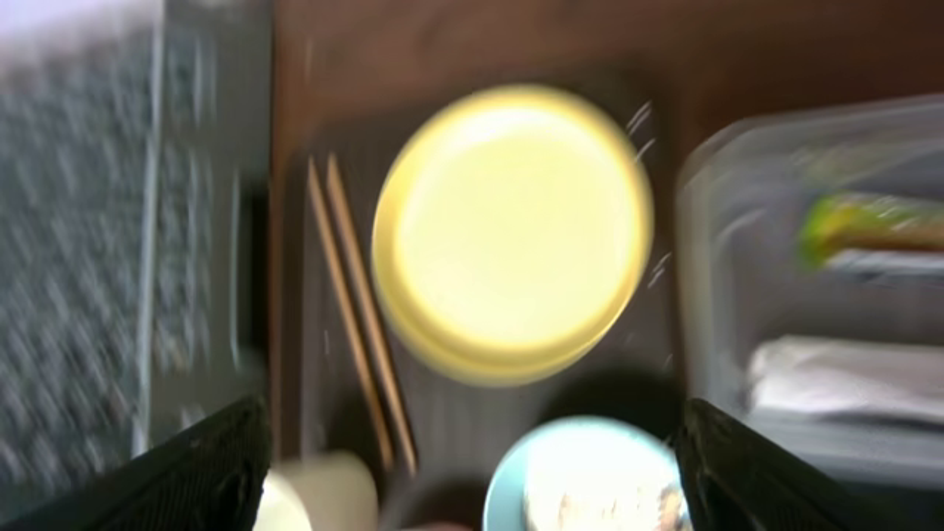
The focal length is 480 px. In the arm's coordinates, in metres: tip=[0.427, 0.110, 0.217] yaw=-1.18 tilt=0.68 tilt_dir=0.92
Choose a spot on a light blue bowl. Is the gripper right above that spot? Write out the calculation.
Light blue bowl: pixel (637, 447)
Where the gripper would land: (603, 368)
Error right in the picture ≈ 0.018 m
Error up in the picture ≈ -0.045 m
Picture right, in the arm's axes = (cos(yaw), sin(yaw)) = (cos(-1.18), sin(-1.18)) = (0.381, -0.925)
Picture up, in the arm's axes = (-sin(yaw), cos(yaw)) = (0.925, 0.381)
Move = error right × picture right + error up × picture up = 0.018 × (0.381, -0.925) + (-0.045) × (0.925, 0.381) = (-0.035, -0.034) m
Goal = tip + move = (0.427, 0.110) + (-0.035, -0.034) = (0.392, 0.076) m
Length of the move = √((-0.035)² + (-0.034)²) = 0.049 m
Lined up (within 0.02 m)? 0.049 ≥ 0.02, so no
